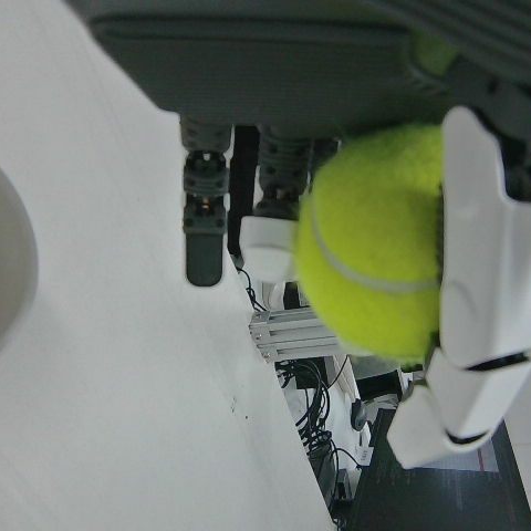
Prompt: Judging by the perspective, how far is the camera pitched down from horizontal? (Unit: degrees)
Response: 20

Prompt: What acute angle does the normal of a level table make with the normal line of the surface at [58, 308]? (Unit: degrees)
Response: 0

